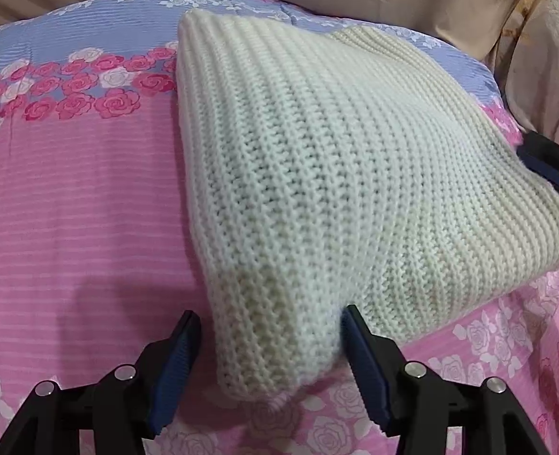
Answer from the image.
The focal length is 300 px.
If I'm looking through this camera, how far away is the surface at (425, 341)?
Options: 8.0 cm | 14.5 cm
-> 14.5 cm
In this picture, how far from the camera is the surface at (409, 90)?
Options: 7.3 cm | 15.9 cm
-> 15.9 cm
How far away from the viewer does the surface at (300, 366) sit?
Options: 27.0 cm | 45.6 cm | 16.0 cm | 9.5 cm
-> 9.5 cm
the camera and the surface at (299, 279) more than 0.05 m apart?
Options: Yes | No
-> Yes
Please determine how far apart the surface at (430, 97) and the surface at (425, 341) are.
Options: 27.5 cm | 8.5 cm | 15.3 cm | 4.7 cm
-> 15.3 cm
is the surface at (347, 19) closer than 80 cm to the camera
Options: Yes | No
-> Yes
